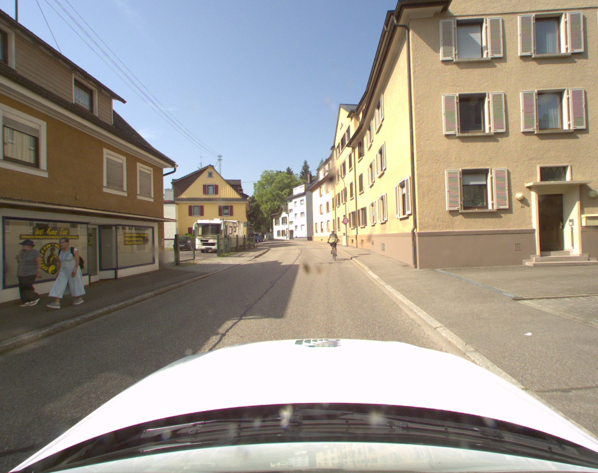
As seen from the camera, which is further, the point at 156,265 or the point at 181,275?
the point at 156,265

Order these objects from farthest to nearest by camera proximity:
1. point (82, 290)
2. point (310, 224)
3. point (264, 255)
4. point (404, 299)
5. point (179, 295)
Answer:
point (310, 224) → point (264, 255) → point (179, 295) → point (82, 290) → point (404, 299)

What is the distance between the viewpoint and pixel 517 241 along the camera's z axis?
996 centimetres

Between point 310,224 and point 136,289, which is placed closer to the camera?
point 136,289

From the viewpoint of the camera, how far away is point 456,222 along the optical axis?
10.3 metres

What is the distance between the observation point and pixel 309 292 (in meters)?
7.51

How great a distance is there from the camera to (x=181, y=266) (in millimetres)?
15540

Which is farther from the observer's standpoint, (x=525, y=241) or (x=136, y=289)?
(x=525, y=241)

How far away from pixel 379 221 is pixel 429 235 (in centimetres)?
733

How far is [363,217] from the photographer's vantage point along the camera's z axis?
79.1ft

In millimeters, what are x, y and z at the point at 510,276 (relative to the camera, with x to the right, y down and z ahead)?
(6377, 1198, 8083)

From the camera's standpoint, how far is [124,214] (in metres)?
10.2

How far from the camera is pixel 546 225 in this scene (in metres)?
10.2

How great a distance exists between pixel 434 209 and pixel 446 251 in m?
1.65

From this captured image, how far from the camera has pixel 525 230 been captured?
9.92m

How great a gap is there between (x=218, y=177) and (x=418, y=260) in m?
30.9

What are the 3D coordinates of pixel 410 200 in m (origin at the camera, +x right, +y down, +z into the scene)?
(4.54, -1.45, 11.02)

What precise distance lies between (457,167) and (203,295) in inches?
390

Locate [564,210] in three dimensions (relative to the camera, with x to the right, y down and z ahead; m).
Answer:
(10.16, -0.98, 10.10)

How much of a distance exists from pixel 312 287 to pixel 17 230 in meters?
7.67

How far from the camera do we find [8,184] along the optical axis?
7.24 metres

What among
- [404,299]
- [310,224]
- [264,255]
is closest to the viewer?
[404,299]

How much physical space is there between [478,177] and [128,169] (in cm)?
1387
